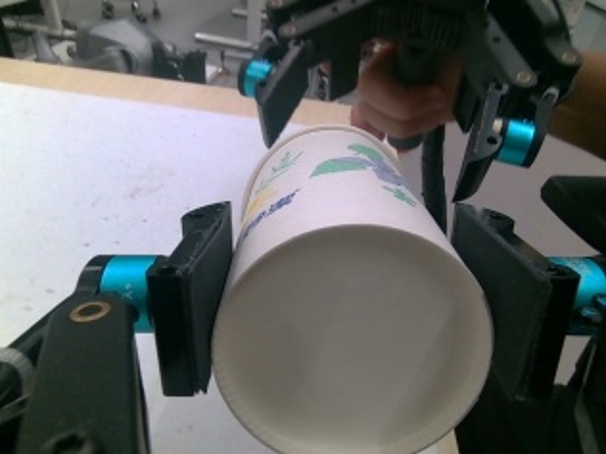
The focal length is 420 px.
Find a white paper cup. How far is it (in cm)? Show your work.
Pixel: (351, 349)
Edge pixels: (227, 292), (480, 292)
Span in the image = 480 - 227 = 253 px
Physical span ≈ 4.7 cm
Depth = focal length × physical span / span in the image = 420 × 4.7 / 253 = 7.8 cm
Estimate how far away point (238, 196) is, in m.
0.34
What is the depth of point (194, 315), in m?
0.08
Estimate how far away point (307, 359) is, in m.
0.08
